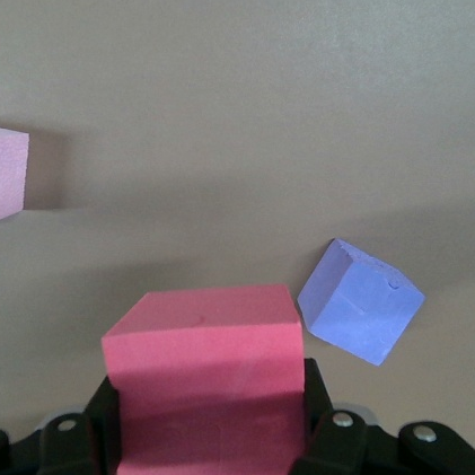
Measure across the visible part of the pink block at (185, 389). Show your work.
Real size: about 5.7 cm
Endpoints: (119, 393), (303, 383)
Size in the image = sqrt((303 - 119)^2 + (393 - 383)^2) = 184 px
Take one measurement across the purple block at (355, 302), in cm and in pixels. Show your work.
Real size: about 7.6 cm
Endpoints: (312, 275), (402, 331)
Size in the image = sqrt((402 - 312)^2 + (331 - 275)^2) = 106 px
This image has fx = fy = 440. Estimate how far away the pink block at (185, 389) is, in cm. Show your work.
Distance from the camera = focal length * real size / size in the image = 440 * 5.7 / 184 = 13.6 cm
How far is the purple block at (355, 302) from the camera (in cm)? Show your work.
Distance from the camera = focal length * real size / size in the image = 440 * 7.6 / 106 = 31.5 cm
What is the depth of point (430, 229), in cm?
34.3
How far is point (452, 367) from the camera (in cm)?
37.1
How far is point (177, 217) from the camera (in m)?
0.340
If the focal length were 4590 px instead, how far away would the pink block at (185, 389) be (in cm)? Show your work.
Distance from the camera = focal length * real size / size in the image = 4590 * 5.7 / 184 = 142.2 cm
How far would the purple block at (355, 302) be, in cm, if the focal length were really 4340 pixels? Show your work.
Distance from the camera = focal length * real size / size in the image = 4340 * 7.6 / 106 = 311.2 cm
